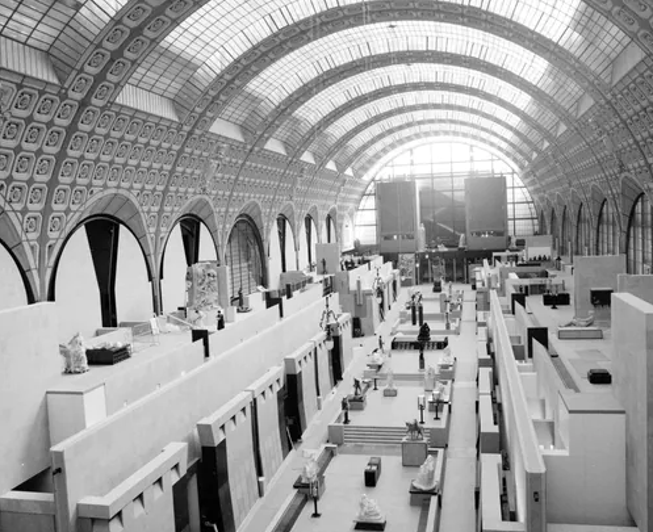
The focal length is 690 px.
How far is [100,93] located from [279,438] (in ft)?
47.4

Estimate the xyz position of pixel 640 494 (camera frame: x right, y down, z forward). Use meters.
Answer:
(5.57, 4.05, 12.17)

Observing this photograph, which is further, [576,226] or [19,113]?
[576,226]

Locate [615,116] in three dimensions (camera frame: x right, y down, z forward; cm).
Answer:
(1273, -660, 3007)

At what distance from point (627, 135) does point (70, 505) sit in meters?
27.0

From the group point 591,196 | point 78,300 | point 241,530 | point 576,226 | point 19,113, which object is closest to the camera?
point 241,530

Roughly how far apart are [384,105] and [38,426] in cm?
5083

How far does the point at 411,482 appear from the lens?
2068 centimetres

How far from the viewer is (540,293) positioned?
4093cm

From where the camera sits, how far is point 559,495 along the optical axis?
13.4m

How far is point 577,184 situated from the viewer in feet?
158

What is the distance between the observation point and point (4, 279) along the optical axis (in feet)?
82.2

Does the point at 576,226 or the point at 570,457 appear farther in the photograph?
the point at 576,226

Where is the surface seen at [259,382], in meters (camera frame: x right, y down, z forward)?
(-2.21, 3.87, 22.87)

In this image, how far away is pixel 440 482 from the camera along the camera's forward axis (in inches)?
844

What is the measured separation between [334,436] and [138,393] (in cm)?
844

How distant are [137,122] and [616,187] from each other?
2527 cm

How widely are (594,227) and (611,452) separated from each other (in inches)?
1464

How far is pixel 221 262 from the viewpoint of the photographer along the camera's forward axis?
4348 cm

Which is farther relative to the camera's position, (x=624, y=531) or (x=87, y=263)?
(x=87, y=263)

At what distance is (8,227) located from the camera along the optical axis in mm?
24953

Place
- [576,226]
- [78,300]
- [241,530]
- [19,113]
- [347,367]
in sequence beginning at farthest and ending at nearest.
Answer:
[576,226], [347,367], [78,300], [19,113], [241,530]

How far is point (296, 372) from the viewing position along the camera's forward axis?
2643 cm
